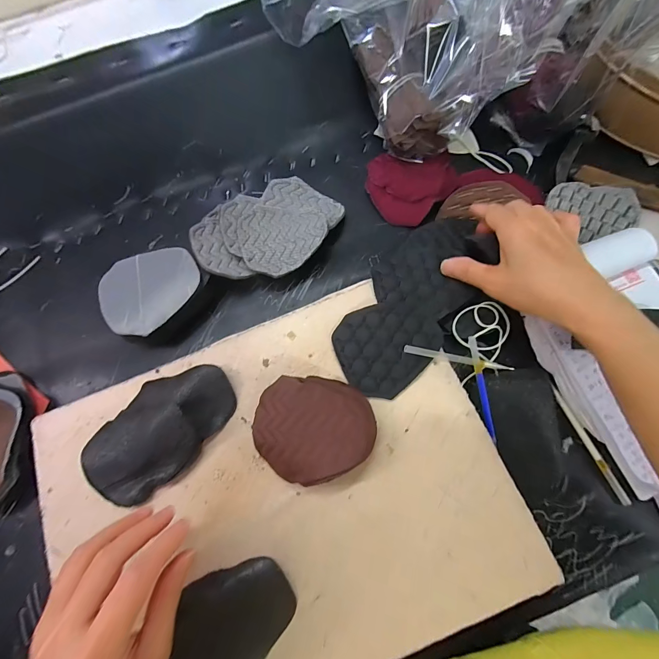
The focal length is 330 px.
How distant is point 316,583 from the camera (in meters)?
0.266

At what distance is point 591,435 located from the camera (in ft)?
1.010

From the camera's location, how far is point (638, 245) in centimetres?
32.3

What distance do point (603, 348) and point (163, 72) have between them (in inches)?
21.03

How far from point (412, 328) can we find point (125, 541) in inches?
10.87

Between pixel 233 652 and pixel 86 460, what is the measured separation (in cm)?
19.8

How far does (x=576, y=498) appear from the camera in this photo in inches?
11.44

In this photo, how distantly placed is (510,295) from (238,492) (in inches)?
11.26

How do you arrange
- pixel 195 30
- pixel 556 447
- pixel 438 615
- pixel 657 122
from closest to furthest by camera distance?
pixel 438 615 < pixel 556 447 < pixel 657 122 < pixel 195 30

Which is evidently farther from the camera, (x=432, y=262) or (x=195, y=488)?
(x=432, y=262)

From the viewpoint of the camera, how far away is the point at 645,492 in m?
0.292

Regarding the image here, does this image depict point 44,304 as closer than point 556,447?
No

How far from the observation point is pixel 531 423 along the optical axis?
0.312m

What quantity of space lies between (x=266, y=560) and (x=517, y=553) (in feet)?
0.671

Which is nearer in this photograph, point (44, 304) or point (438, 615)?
point (438, 615)

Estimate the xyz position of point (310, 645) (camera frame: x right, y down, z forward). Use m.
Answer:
(-0.015, 0.246, 0.254)

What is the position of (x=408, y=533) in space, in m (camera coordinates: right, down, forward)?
(0.066, 0.170, 0.272)

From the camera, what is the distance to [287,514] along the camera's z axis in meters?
0.282

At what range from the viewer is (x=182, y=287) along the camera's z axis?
0.339 metres

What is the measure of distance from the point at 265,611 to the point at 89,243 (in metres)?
0.443

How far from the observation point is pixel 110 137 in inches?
15.57

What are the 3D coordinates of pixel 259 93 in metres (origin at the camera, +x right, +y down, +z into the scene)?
(-0.088, -0.297, 0.412)

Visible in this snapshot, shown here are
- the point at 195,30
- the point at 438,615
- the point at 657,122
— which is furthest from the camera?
the point at 195,30
